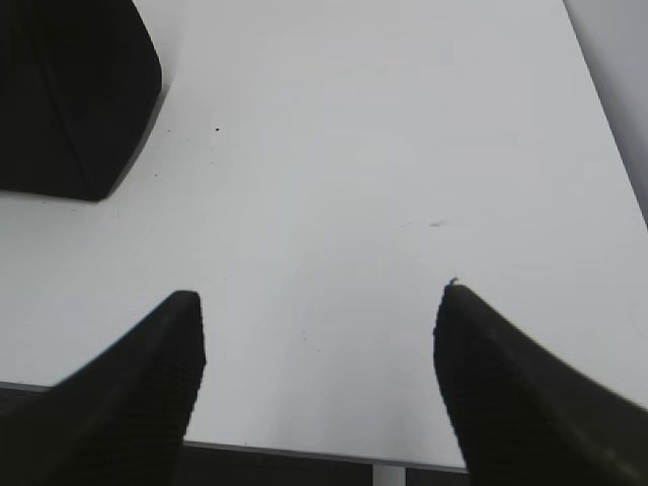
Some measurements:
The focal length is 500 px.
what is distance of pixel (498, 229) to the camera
The range from the camera to pixel (498, 229) is 42.7 centimetres.
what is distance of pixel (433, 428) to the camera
The range from the camera to pixel (433, 428) is 33.3 centimetres.
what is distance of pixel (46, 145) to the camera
The range from the camera to pixel (46, 145) is 37.3 centimetres.
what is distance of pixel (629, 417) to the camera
The range from the camera to pixel (629, 417) is 6.9 centimetres.
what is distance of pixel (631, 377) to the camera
The range from the camera to pixel (631, 377) is 36.0 centimetres.
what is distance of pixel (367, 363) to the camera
The range from the camera to pixel (367, 363) is 35.4 centimetres.
